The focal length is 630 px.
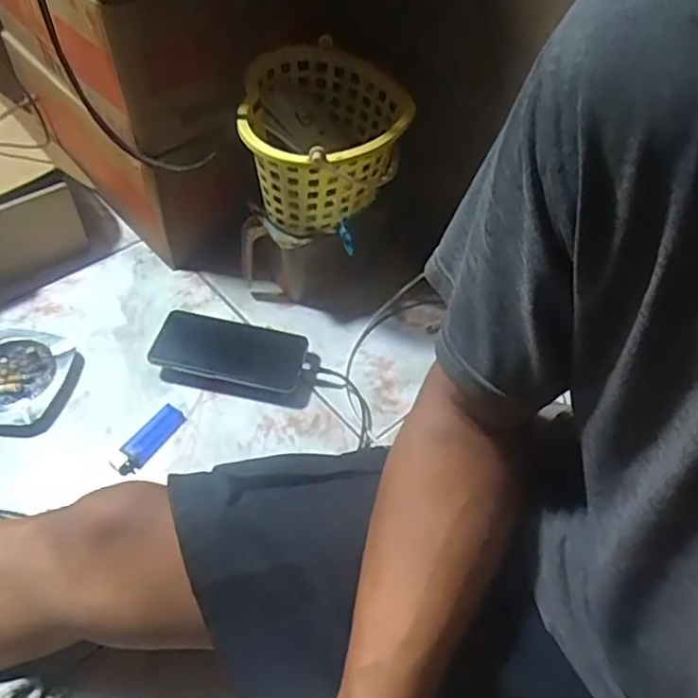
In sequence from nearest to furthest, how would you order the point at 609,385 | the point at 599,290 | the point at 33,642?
1. the point at 599,290
2. the point at 609,385
3. the point at 33,642

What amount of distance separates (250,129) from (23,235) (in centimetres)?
29.0

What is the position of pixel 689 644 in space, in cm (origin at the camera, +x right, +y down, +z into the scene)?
(16.9, 14.7, 31.4)

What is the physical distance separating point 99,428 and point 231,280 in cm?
24.0

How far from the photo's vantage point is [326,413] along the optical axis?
25.34 inches

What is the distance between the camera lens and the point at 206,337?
660mm

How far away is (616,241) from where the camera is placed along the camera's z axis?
9.45 inches

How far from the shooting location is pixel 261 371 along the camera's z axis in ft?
2.142

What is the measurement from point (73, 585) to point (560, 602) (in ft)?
1.051

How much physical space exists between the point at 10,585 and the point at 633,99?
0.472 m

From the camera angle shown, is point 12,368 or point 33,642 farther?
point 12,368

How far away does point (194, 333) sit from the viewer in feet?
2.171

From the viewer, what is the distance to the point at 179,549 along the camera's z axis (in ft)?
1.357

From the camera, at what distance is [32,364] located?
65.8cm

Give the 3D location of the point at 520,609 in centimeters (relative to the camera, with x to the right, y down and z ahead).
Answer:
(11.2, 17.1, 41.3)

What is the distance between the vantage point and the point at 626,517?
31.6 centimetres

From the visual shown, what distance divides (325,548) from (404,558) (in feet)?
0.255

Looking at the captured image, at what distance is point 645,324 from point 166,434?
1.583ft

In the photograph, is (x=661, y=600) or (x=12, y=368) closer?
(x=661, y=600)

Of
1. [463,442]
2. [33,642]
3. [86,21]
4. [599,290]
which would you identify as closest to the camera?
[599,290]

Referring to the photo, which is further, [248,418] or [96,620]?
[248,418]

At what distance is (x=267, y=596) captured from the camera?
0.426 m

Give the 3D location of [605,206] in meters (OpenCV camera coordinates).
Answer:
(0.095, -0.053, 0.234)
